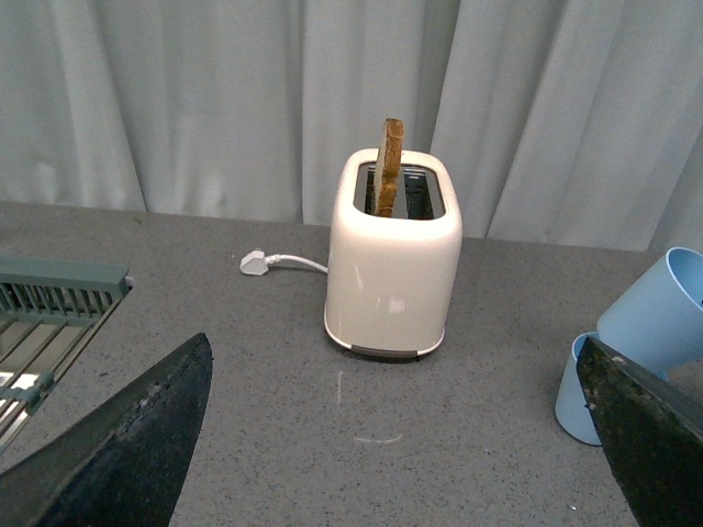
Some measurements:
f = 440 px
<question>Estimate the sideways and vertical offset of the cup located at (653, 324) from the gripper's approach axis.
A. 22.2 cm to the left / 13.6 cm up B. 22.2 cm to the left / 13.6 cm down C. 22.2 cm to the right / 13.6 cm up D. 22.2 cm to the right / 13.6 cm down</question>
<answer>D. 22.2 cm to the right / 13.6 cm down</answer>
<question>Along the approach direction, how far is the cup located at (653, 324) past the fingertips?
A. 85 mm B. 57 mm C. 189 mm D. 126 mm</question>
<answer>C. 189 mm</answer>
